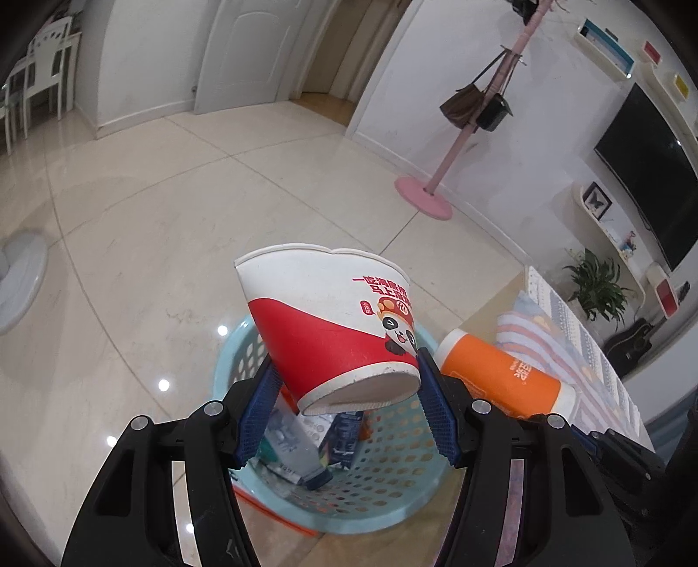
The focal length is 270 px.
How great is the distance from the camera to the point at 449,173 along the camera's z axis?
1465 mm

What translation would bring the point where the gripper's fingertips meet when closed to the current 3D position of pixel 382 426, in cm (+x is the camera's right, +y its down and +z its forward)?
(5.2, 17.9, 24.7)

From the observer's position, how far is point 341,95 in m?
2.541

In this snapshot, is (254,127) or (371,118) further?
(371,118)

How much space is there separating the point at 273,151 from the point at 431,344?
120.8 cm

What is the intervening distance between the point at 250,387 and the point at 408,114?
1.738 m

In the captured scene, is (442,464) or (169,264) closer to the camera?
(442,464)

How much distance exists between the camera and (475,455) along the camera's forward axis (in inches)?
2.39

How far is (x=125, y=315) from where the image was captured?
47.0cm

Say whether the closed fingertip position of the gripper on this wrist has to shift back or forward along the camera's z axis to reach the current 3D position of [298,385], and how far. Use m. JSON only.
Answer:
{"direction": "back", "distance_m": 0.037}

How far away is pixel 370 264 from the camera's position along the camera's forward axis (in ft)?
0.405

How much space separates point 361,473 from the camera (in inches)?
13.01

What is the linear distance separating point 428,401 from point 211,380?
529 mm

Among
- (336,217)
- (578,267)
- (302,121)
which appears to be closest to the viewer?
(336,217)

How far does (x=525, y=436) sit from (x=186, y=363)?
59.6 cm

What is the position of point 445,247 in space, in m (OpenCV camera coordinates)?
(0.436, -0.186, 1.169)

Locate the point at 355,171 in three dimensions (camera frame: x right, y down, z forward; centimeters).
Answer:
(3.0, -61.1, 131.4)

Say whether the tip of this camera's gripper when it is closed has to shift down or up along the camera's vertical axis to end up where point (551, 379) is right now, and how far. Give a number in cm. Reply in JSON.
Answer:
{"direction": "down", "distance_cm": 2.8}

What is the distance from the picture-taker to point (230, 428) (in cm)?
6.8

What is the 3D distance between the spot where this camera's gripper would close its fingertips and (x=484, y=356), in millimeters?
105

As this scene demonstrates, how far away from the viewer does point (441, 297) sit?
37.04 inches

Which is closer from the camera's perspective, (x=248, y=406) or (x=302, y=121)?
(x=248, y=406)

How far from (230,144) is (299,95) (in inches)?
53.49

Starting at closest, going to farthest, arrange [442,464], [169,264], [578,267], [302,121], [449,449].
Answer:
[449,449] < [442,464] < [169,264] < [578,267] < [302,121]

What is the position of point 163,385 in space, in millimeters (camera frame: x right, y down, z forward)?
(-385, 200, 432)

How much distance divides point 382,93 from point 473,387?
1765mm

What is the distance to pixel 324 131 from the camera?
1568mm
